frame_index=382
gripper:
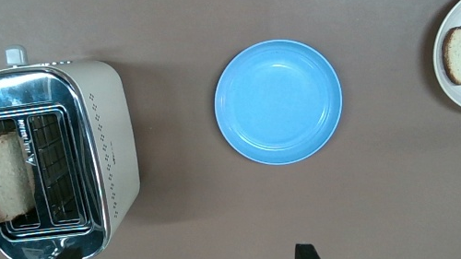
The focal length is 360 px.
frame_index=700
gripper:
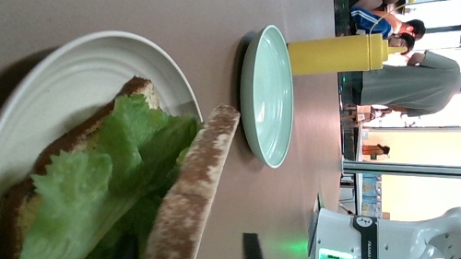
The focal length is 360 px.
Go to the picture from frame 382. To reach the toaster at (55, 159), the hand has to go left.
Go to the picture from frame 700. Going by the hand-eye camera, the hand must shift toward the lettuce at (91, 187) up.
